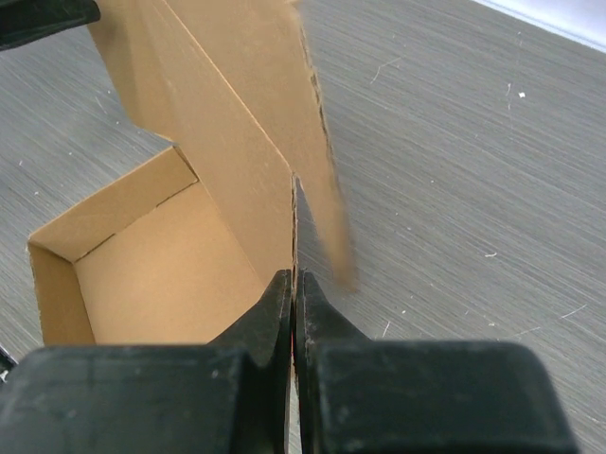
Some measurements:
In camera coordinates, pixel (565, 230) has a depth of 39.3 cm.
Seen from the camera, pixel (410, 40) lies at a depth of 49.0 cm.
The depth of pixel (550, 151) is 42.3 cm.
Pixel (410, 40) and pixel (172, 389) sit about 55.4 cm from each other.
